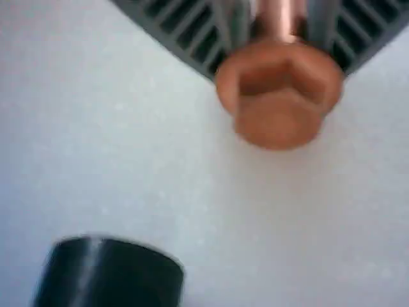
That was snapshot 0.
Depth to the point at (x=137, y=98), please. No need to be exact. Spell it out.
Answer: Ten centimetres
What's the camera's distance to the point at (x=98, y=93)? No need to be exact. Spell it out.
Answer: Ten centimetres
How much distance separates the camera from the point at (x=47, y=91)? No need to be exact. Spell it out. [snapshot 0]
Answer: Ten centimetres
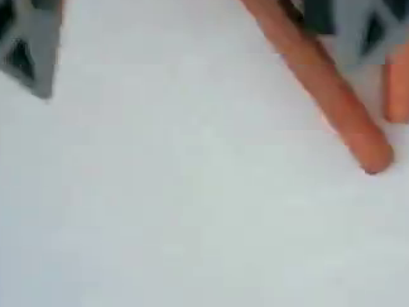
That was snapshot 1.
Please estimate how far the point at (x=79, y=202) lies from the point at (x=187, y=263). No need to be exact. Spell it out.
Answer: Six centimetres
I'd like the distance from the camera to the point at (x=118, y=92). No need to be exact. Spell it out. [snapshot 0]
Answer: Ten centimetres
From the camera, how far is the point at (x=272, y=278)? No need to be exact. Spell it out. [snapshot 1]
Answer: Twenty-five centimetres
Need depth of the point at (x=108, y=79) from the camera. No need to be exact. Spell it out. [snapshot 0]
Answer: Ten centimetres
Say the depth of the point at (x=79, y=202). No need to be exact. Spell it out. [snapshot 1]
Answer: Twenty-five centimetres
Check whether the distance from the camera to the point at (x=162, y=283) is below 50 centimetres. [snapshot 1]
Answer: Yes
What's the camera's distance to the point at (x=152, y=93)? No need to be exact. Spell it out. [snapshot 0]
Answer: Ten centimetres
